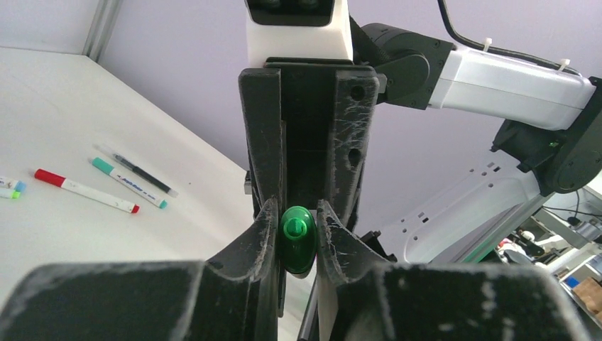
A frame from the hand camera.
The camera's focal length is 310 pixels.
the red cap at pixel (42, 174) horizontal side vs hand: left
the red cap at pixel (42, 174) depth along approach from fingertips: 15.3 centimetres
